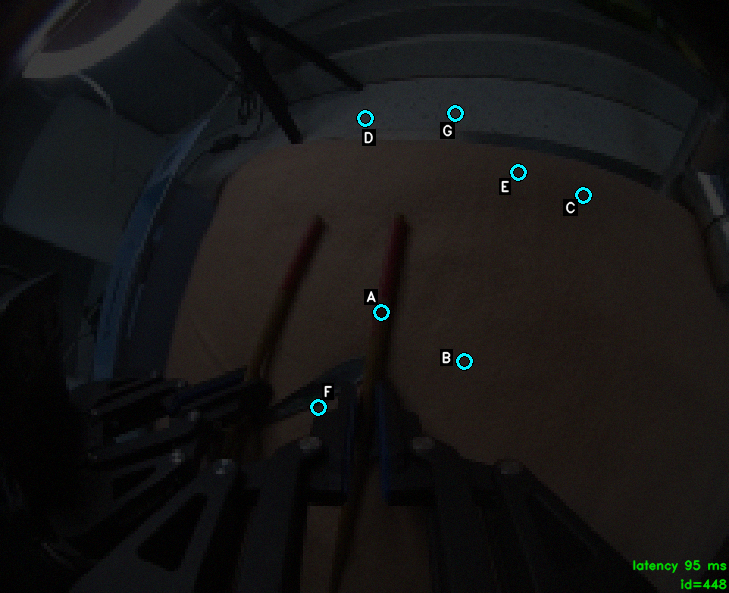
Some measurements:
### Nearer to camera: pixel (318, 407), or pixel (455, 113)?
pixel (318, 407)

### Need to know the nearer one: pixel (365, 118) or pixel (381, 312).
pixel (381, 312)

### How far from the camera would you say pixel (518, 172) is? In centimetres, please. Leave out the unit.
11.1

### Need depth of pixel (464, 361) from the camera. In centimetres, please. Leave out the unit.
11.0

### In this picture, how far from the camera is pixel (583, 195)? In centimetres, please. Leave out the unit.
9.6

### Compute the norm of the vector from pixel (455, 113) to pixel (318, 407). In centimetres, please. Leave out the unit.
24.4

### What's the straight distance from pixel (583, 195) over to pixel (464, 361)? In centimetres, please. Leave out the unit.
10.1

